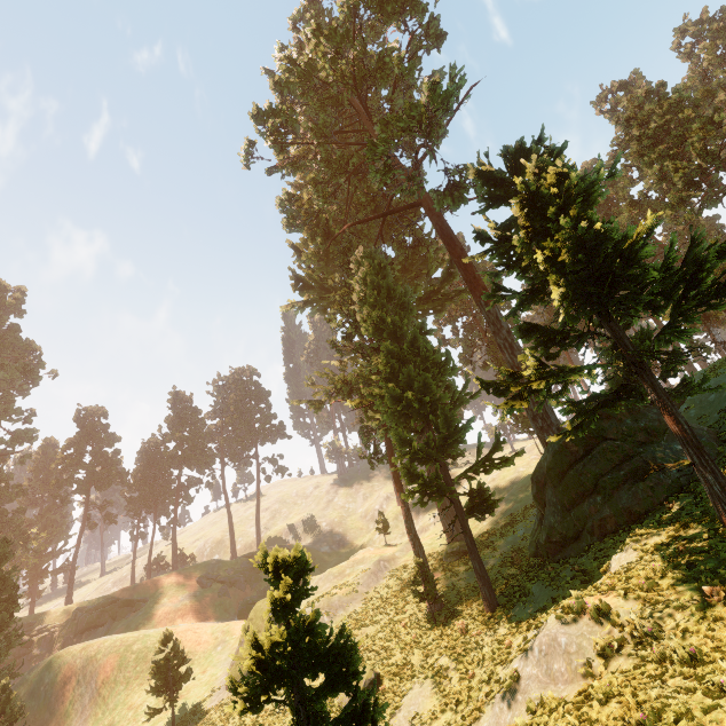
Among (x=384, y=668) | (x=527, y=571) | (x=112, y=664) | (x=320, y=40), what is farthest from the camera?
(x=112, y=664)

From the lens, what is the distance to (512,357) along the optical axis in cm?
2464

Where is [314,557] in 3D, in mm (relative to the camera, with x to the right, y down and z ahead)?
(-7657, 30673, 57815)

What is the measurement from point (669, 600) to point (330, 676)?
845 centimetres

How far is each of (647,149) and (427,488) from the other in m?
36.1

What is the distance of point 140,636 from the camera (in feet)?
122

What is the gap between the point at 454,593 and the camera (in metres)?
25.1

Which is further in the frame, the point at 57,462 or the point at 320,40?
the point at 57,462

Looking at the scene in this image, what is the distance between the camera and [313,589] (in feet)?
27.2

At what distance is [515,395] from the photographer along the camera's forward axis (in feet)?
40.6

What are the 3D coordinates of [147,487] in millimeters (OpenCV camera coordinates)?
(-37074, 21362, 62955)

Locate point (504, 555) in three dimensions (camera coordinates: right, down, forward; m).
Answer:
(10.50, 14.31, 27.12)

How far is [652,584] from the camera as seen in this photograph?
9.72m

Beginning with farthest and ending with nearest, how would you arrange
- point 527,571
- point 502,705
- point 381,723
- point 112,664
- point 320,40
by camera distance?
1. point 112,664
2. point 320,40
3. point 527,571
4. point 381,723
5. point 502,705

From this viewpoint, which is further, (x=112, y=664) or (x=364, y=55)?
(x=112, y=664)

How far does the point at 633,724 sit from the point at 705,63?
78.1 meters

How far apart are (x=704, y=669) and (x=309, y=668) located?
7.34 metres

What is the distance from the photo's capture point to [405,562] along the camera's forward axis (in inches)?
1378

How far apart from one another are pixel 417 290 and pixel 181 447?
51838 millimetres

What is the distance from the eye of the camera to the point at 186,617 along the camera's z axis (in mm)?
44977

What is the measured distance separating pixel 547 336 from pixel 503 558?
1925cm

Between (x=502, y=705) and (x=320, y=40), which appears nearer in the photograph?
(x=502, y=705)

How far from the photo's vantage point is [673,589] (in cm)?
925
